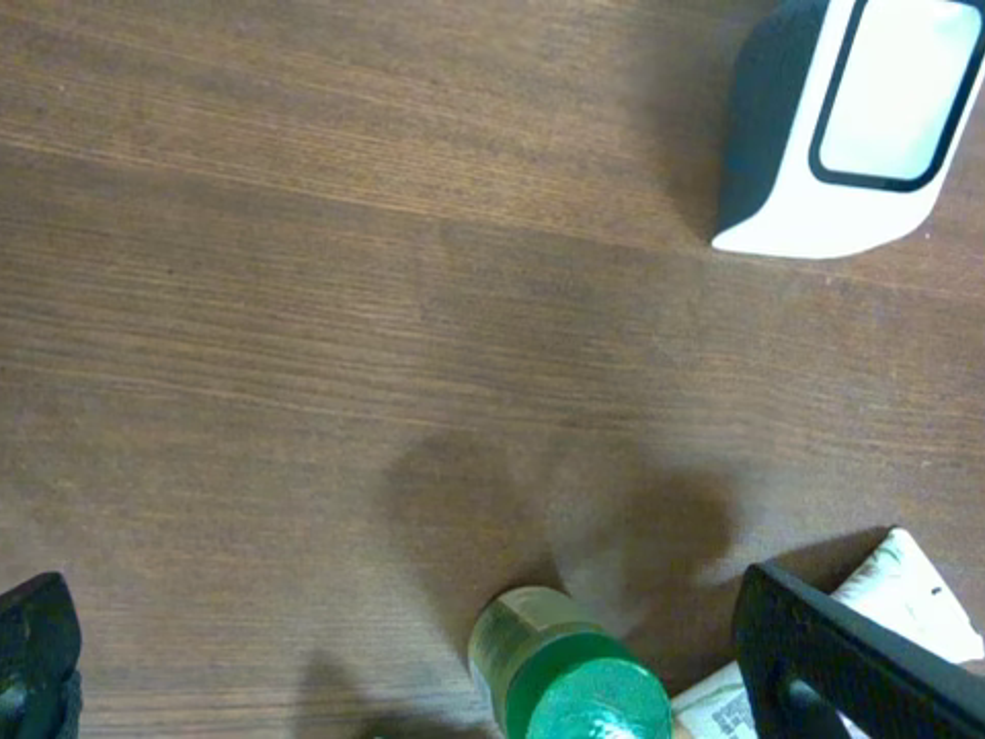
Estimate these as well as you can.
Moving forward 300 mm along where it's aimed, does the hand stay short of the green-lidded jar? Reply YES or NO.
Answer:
NO.
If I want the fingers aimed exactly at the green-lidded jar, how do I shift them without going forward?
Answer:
Right by 63 mm, down by 163 mm.
